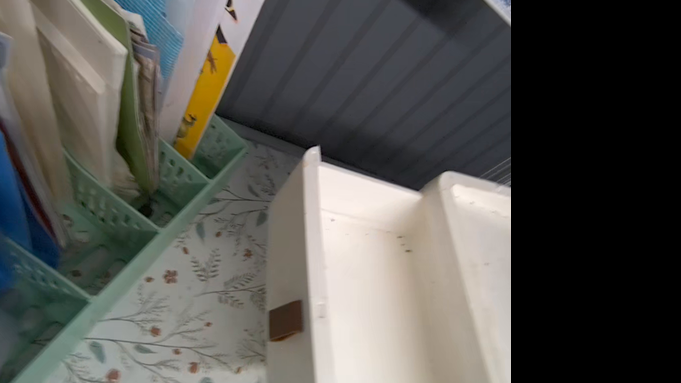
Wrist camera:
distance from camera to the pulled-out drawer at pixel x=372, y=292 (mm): 303
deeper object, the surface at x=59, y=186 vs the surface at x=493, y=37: surface at x=493, y=37
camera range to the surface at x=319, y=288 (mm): 218
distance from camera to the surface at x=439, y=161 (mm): 677
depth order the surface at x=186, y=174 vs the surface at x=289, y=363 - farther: surface at x=186, y=174
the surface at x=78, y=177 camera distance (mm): 345
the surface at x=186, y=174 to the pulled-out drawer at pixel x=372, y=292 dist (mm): 236
